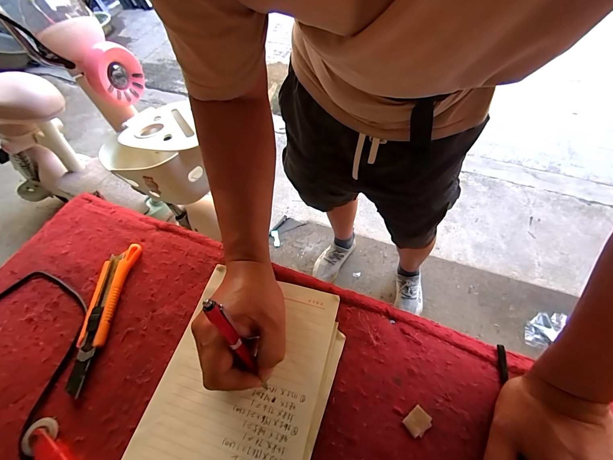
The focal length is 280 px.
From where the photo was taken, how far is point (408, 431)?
0.954ft

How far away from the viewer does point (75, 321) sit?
0.369 meters

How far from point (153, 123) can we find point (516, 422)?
3.296ft

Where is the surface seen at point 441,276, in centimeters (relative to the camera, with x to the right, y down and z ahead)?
(59.1, 20.4, 122.9)

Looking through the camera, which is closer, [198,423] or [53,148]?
[198,423]

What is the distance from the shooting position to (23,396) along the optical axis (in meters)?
0.328

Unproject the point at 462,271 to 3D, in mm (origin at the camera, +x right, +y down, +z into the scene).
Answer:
(688, 183, 1236)

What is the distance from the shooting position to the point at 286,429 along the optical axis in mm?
295

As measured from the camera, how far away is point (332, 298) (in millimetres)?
359

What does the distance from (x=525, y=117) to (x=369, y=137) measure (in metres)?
1.843

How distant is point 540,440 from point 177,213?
3.514ft

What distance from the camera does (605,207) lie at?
53.65 inches

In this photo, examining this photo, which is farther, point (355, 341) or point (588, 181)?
point (588, 181)

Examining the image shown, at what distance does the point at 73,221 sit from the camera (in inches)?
17.94

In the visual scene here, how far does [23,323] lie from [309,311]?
380 mm

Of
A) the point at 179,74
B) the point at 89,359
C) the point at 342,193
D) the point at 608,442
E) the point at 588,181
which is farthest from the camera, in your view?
the point at 179,74

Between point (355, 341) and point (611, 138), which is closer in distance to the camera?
point (355, 341)

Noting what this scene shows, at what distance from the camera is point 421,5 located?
0.210m

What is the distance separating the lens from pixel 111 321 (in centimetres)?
36.1

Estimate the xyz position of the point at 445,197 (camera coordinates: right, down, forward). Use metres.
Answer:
(0.332, -0.077, 0.671)

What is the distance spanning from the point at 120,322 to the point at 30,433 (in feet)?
0.415

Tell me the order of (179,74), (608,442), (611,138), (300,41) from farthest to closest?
(179,74), (611,138), (300,41), (608,442)

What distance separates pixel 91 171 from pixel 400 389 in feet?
4.958
